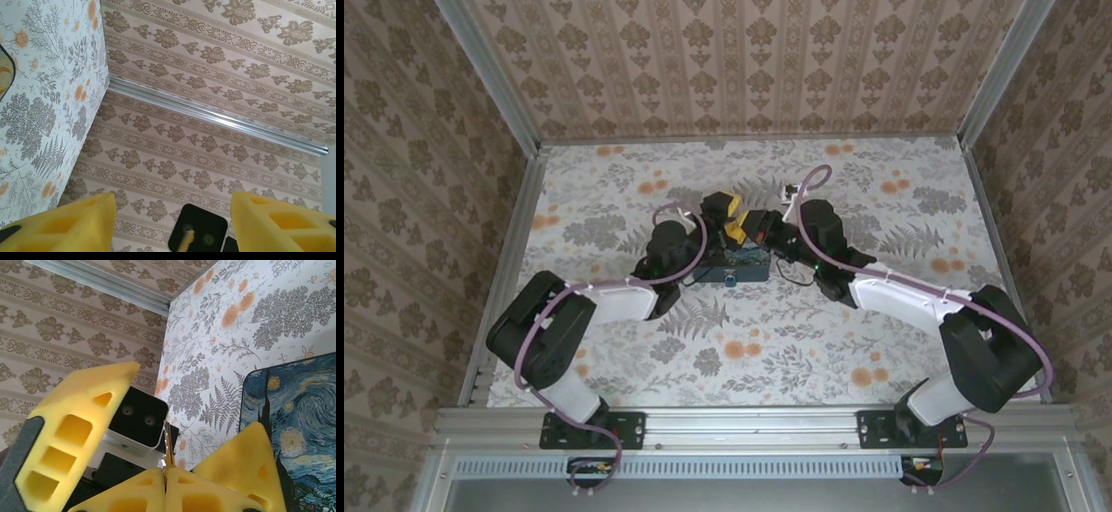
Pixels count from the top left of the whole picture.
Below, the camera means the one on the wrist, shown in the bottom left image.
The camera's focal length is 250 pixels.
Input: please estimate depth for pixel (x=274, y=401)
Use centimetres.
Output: The depth is 22 centimetres.
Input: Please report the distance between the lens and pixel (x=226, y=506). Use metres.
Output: Pixel (x=226, y=506) sits about 0.07 metres away.
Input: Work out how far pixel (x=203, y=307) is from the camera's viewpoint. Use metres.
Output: Looks like 0.54 metres.
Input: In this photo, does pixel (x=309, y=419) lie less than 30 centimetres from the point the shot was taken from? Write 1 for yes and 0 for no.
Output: 1
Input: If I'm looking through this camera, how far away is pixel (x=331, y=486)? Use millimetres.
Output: The depth is 165 millimetres.
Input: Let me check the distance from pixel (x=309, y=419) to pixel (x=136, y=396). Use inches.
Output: ~5 inches
